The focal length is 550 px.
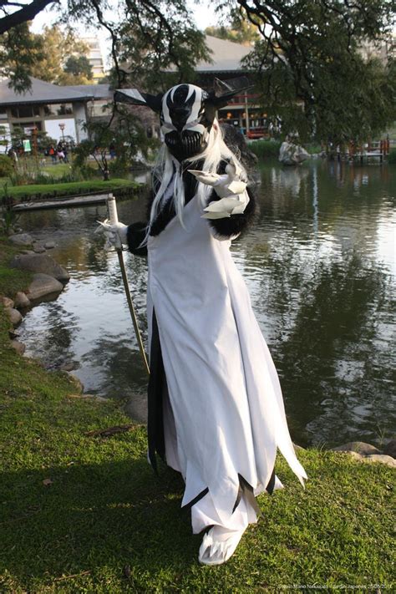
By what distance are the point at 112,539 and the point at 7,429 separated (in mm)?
1524

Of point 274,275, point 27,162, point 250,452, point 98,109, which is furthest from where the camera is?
point 98,109

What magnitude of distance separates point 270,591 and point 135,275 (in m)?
8.17

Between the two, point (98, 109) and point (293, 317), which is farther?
point (98, 109)

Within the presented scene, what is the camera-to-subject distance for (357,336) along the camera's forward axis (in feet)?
22.6

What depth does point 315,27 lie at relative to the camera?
27.2 ft

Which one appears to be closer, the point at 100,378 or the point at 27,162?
the point at 100,378

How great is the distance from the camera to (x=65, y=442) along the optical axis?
3676mm

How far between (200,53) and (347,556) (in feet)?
29.7

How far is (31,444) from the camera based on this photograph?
3631mm

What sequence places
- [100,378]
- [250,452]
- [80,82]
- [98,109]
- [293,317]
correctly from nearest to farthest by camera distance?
[250,452], [100,378], [293,317], [98,109], [80,82]

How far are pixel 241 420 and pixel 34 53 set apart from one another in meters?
12.0

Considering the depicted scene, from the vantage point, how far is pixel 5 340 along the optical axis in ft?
21.6

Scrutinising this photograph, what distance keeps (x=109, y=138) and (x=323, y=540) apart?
7.49m

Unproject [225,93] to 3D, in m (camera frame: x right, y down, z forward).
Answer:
(0.14, -1.02, 2.76)

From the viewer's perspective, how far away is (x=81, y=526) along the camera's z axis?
2.76m

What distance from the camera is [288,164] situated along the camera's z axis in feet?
103

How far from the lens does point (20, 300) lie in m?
8.70

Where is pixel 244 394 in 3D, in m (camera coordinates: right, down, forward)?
(0.21, 0.45, 2.54)

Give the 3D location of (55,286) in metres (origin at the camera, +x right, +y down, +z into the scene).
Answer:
(-2.49, -0.19, 9.55)

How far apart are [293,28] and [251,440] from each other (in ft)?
24.6

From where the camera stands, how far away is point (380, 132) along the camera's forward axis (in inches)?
341

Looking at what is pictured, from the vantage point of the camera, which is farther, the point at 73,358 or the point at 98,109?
the point at 98,109
